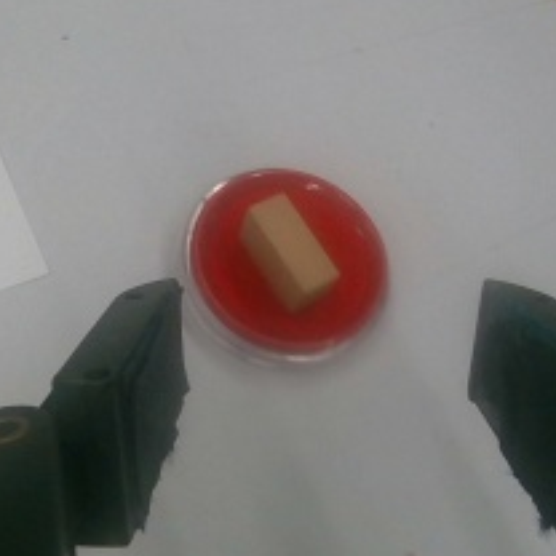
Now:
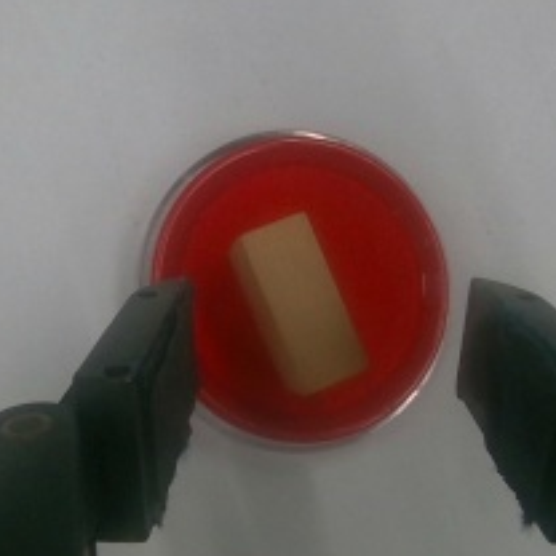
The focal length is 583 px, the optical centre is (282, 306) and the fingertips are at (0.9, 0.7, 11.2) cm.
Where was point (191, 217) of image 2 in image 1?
[212, 215]
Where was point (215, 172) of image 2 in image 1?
[222, 190]
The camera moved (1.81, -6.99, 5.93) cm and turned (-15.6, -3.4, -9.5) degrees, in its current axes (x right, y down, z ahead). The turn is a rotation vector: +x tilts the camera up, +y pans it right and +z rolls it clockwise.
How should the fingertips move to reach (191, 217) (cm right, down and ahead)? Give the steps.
In image 1: (212, 215)
Lens distortion: small
Corrected for the turn = (212, 215) rotated by (15.6, 3.4, 9.5) degrees = (274, 34)
Shift in y = 34 - 217 = -183 px
Pixels from centre = 34 - 306 = -272 px
Depth = (focal length * move down - pixels from centre * move ahead) / shift = (583 * (-6.99) - (-272) * 5.93) / (-183) = (-4075.17 - (-1612.96)) / (-183) = -2462.21 / (-183) = 13.5 cm
Right of the camera = (x - centre x) * depth / focal length = (191 - 282) * 13.5 / 583 = -2.1 cm
Down from the camera = (y - centre y) * depth / focal length = (217 - 306) * 13.5 / 583 = -2.1 cm
Offset = (right, down, depth) - fingertips = (-2.1, -2.1, 13.5) - (0.9, 0.7, 11.2) = (-3.0, -2.8, 2.3) cm
If I closed now, would that point be between the fingertips? no
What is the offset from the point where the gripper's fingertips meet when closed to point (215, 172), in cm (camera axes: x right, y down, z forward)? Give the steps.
In image 1: (222, 190)
Lens distortion: small
Corrected for the turn = (222, 190) rotated by (15.6, 3.4, 9.5) degrees = (289, 6)
Shift in y = 6 - 172 = -166 px
Pixels from centre = 6 - 306 = -300 px
Depth = (focal length * move down - pixels from centre * move ahead) / shift = (583 * (-6.99) - (-300) * 5.93) / (-166) = (-4075.17 - (-1779)) / (-166) = -2296.17 / (-166) = 13.8 cm
Right of the camera = (x - centre x) * depth / focal length = (215 - 282) * 13.8 / 583 = -1.6 cm
Down from the camera = (y - centre y) * depth / focal length = (172 - 306) * 13.8 / 583 = -3.2 cm
Offset = (right, down, depth) - fingertips = (-1.6, -3.2, 13.8) - (0.9, 0.7, 11.2) = (-2.5, -3.9, 2.6) cm
If I closed now, would that point be between the fingertips? no
